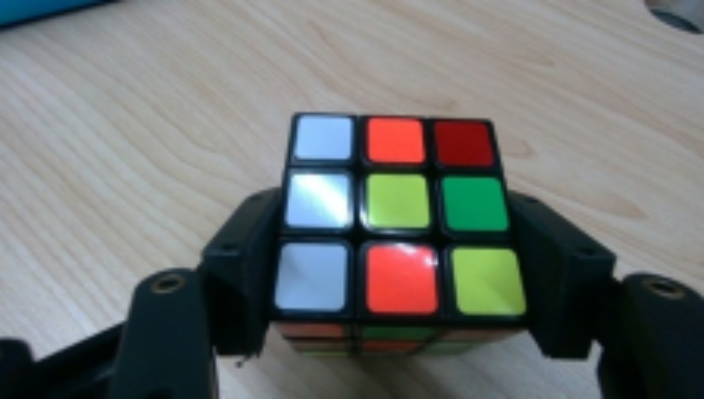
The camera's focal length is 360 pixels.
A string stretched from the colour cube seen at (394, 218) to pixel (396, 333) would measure 2.2cm.
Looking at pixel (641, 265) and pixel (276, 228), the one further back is pixel (641, 265).
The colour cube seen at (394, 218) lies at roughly 7.3cm from the camera.
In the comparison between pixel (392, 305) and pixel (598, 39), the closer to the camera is pixel (392, 305).
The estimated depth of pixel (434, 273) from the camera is 6.8cm.
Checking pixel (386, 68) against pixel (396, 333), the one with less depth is pixel (396, 333).
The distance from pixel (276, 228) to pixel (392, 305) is 2.9cm.
